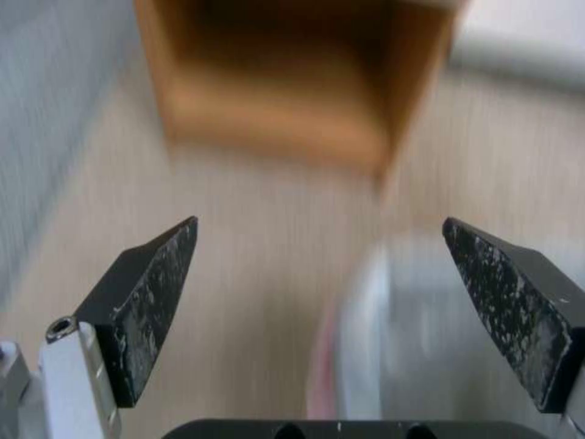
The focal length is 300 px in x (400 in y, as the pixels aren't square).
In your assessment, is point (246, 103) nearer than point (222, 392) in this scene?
No

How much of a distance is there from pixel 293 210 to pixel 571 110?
77.4 cm

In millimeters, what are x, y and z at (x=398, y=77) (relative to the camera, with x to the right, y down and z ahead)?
(177, -181, 497)

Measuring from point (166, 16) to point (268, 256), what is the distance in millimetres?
304

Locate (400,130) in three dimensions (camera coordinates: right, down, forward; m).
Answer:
(0.169, -0.107, 0.468)

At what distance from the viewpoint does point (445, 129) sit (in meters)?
0.652

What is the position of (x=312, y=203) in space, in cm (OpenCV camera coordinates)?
(3.4, -2.3, 51.7)

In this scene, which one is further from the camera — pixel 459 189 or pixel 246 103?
pixel 459 189

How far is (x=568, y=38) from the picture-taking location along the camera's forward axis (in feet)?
2.214

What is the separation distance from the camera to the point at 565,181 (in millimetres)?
629

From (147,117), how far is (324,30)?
0.379 m

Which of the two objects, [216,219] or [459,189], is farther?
[459,189]

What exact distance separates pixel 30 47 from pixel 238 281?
0.580 m

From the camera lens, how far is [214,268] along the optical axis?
17.47 inches

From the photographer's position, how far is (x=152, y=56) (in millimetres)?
407

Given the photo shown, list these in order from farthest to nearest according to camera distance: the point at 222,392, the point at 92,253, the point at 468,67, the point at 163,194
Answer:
1. the point at 468,67
2. the point at 163,194
3. the point at 92,253
4. the point at 222,392

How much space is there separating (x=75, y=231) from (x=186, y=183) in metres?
0.169

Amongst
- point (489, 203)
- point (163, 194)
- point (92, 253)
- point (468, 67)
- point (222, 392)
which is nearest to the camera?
point (222, 392)

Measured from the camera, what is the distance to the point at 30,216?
1.449 ft

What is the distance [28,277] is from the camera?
0.402 m

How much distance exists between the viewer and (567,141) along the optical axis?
27.18 inches

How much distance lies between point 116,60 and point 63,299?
394 mm

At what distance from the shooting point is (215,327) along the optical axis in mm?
403
